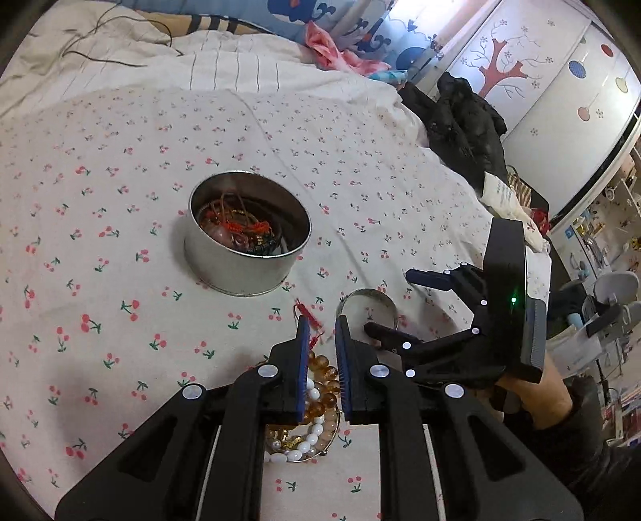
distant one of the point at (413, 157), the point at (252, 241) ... the point at (413, 157)
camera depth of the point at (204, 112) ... 29.3cm
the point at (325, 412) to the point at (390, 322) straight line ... 11.4cm
